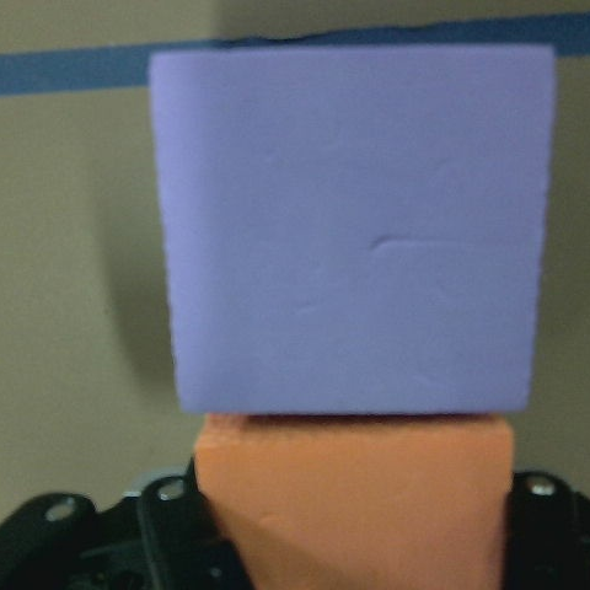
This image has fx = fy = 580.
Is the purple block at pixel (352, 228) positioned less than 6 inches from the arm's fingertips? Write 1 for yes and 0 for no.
1
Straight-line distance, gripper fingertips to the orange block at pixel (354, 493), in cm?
About 5.7 centimeters
